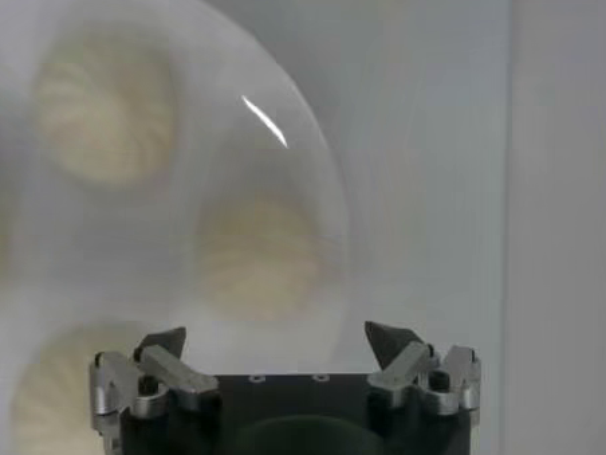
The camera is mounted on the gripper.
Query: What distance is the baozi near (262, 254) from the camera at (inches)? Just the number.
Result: 12
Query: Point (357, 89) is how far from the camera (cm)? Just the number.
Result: 34
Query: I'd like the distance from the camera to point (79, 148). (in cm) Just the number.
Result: 24
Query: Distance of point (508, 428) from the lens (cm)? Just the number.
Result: 42
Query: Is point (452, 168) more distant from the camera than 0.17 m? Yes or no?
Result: yes
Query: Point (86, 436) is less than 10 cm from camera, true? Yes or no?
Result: no
